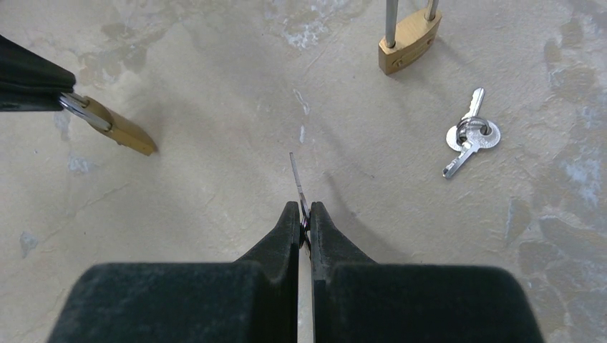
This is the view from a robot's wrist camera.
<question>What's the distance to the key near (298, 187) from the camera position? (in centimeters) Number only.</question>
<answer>17.5</answer>
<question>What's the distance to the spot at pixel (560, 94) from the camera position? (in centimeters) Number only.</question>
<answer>14.9</answer>
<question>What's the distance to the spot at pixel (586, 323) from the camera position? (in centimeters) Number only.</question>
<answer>14.1</answer>
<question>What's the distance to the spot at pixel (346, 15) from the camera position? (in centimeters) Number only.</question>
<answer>17.7</answer>
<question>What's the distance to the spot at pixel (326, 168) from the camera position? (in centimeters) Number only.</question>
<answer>17.3</answer>
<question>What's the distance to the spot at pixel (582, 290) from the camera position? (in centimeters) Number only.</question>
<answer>14.2</answer>
